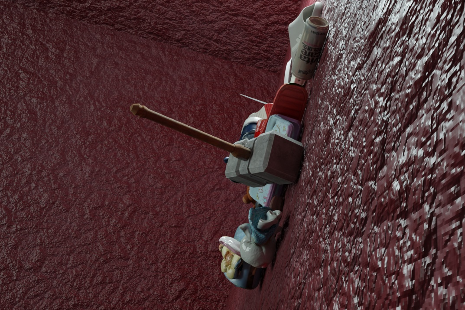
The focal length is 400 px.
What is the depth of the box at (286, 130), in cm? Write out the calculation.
Edges: (287, 116), (262, 206)
Physical size ≈ 21.4 cm
Size in pixels = √((287 − 262)² + (206 − 116)²) = 93 px
Distance from the camera = focal length × physical size / size in pixels = 400 × 21.4 / 93 = 92.0 cm
